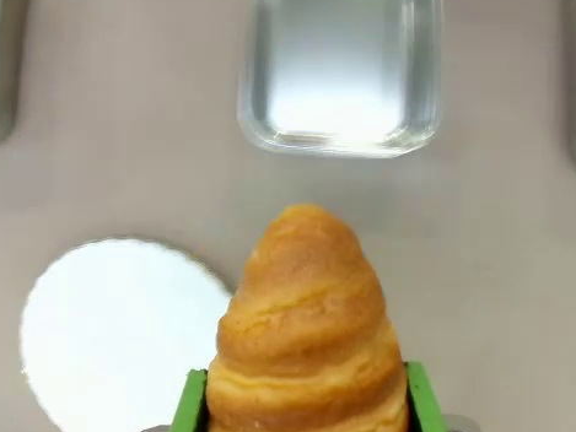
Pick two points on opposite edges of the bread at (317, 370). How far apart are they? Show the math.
Real size ≈ 5.9 cm
Edges: (208, 373), (402, 369)
Size in the image = √((402 - 208)² + (373 - 369)²) = 194 px
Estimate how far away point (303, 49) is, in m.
0.314
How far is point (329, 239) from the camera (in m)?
0.123
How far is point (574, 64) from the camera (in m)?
0.296
